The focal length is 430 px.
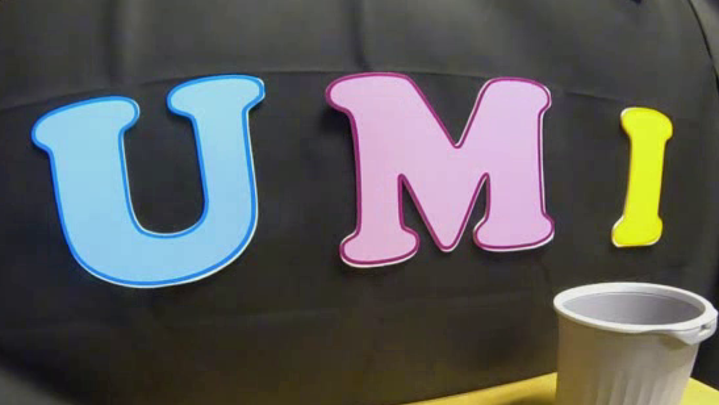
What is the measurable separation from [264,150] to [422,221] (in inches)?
8.81

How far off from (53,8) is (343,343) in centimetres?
69.0

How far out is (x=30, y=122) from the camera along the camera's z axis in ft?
1.381

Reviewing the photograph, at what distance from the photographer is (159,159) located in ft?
1.530

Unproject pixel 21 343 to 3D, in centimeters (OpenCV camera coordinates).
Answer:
(-48.9, 20.7, 43.2)

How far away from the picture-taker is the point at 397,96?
0.518 meters

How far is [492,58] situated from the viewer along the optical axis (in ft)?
1.763

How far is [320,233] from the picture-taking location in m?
0.524

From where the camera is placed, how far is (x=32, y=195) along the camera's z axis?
42.9 cm

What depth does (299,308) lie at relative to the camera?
53.0 centimetres

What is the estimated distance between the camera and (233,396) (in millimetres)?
527

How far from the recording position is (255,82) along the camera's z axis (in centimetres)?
47.8

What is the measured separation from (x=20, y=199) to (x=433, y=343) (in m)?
0.628

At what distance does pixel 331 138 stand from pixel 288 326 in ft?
0.931

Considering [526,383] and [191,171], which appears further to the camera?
[526,383]

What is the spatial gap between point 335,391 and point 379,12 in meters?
0.603

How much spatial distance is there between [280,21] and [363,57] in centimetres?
11.3

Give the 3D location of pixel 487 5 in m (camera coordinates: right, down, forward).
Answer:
(0.190, -0.330, 0.531)

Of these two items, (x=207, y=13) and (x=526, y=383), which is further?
(x=526, y=383)

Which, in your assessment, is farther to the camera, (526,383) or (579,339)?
(526,383)

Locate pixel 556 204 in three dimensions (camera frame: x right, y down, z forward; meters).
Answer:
(0.295, -0.010, 0.585)
